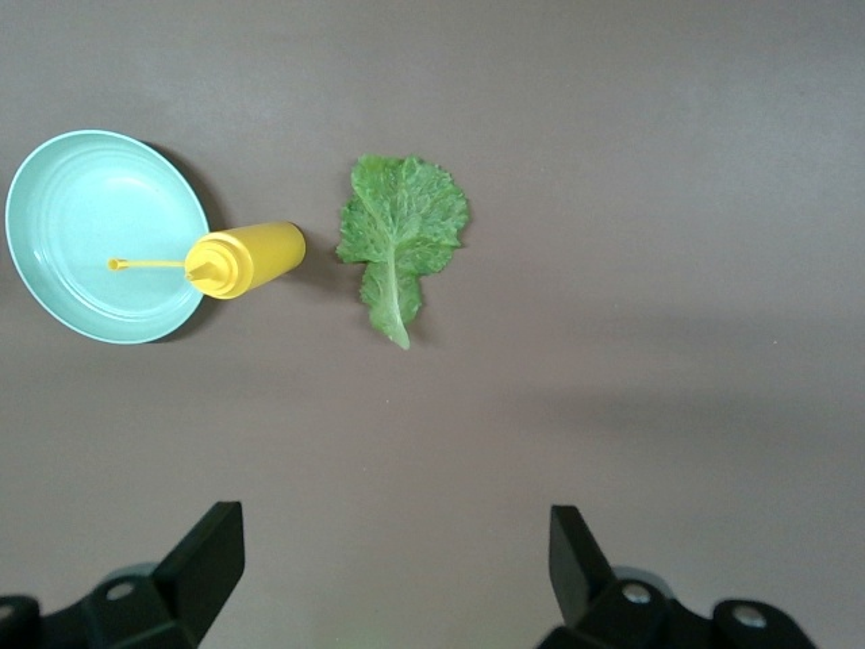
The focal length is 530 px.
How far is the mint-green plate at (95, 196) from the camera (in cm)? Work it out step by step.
Actual size ≈ 19.6 cm
Edges: (95, 338), (115, 135)
Apparent size = √((115 - 95)² + (338 - 135)²) = 204 px
Distance from the camera = focal length · actual size / apparent size = 530 · 19.6 / 204 = 50.9 cm
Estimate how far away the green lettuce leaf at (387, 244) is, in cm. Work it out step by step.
Actual size ≈ 13.6 cm
Edges: (361, 296), (428, 163)
Apparent size = √((428 - 361)² + (296 - 163)²) = 149 px
Distance from the camera = focal length · actual size / apparent size = 530 · 13.6 / 149 = 48.4 cm
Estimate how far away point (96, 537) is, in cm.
60.4
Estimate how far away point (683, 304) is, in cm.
49.2
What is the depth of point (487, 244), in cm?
49.0
